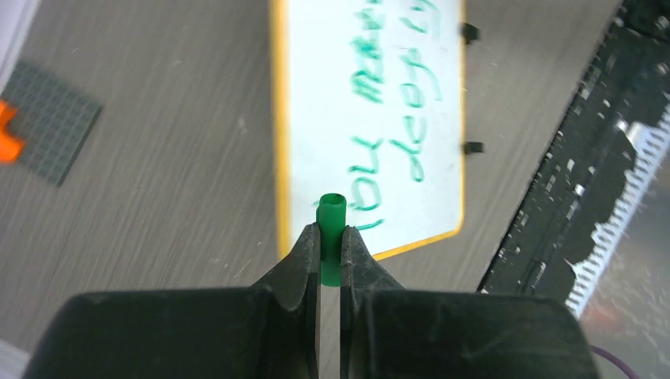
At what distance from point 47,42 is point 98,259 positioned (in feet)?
1.020

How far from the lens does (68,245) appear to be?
478mm

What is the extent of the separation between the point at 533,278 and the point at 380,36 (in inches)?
14.29

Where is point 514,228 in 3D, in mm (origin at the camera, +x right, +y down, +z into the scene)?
(235, 48, 443)

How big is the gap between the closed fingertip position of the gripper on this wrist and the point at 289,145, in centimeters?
9.4

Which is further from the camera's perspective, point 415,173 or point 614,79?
point 614,79

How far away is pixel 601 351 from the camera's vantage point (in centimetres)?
44.0

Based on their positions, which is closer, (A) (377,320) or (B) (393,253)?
(A) (377,320)

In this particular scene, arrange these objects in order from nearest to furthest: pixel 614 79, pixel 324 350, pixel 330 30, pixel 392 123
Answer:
pixel 324 350 → pixel 330 30 → pixel 392 123 → pixel 614 79

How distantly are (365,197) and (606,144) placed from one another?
1.181 feet

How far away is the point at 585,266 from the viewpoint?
0.438m

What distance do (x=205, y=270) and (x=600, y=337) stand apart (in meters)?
0.531

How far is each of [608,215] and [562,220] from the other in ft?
0.187

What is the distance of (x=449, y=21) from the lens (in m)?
0.387

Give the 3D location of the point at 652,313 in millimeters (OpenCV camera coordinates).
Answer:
(408, 157, 435)

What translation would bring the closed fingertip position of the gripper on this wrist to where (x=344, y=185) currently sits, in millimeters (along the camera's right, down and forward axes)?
(10, -23, 117)

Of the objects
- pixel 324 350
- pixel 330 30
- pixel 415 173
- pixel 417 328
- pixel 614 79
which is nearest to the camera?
pixel 417 328

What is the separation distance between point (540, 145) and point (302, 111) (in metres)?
0.353

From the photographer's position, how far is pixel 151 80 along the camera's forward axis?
1.517ft

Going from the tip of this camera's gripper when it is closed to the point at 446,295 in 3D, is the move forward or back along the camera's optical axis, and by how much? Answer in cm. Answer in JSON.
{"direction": "back", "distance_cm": 11.6}

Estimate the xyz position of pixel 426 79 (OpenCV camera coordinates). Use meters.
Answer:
(0.094, -0.116, 0.351)

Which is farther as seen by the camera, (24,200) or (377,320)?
(24,200)

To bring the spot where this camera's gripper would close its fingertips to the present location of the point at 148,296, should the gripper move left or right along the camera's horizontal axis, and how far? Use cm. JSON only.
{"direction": "left", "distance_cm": 1.6}

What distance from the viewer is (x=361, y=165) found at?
27.9cm

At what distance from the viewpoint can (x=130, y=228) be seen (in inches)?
18.57

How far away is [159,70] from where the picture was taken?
46.1 cm

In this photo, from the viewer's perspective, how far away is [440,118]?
0.375 meters
